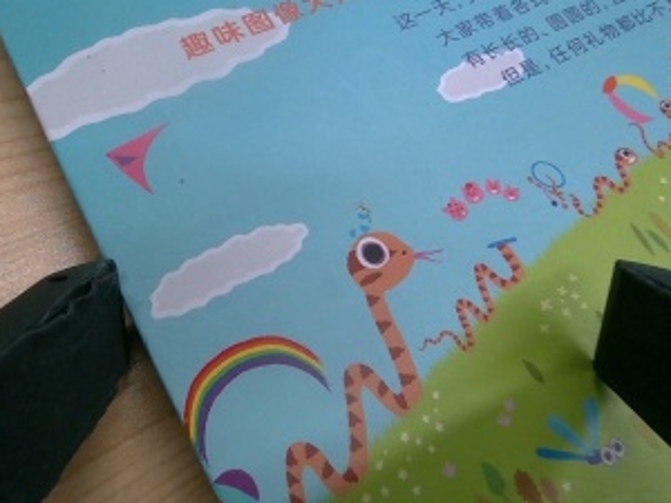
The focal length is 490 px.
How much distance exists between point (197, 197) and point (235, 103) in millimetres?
22

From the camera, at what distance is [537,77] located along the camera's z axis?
11.0 cm

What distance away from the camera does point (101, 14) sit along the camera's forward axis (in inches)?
3.89

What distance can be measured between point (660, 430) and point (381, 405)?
42 millimetres

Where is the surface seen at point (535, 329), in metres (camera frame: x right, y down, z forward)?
(0.036, 0.014, 0.090)

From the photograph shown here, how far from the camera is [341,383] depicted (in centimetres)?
8.2

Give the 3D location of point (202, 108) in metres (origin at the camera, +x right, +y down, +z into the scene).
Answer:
(-0.026, -0.028, 0.095)

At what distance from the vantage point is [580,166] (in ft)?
0.340

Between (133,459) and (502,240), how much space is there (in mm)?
81

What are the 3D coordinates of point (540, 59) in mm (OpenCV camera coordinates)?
(46, -44, 112)

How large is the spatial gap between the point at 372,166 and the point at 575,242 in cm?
4.3

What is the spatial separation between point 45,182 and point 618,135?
128 mm

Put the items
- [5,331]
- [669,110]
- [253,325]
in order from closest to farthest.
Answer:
1. [5,331]
2. [253,325]
3. [669,110]

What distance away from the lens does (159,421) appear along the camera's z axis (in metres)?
0.092

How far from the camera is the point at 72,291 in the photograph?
0.070 m

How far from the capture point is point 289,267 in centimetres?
8.7

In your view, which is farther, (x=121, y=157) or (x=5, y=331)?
(x=121, y=157)

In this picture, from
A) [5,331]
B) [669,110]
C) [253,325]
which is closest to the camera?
[5,331]

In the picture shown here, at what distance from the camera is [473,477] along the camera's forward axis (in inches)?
3.20

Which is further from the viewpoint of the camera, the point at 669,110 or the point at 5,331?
the point at 669,110

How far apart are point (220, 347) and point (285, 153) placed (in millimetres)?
39

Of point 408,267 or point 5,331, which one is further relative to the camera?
point 408,267

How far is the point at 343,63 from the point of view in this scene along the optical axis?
0.103 meters
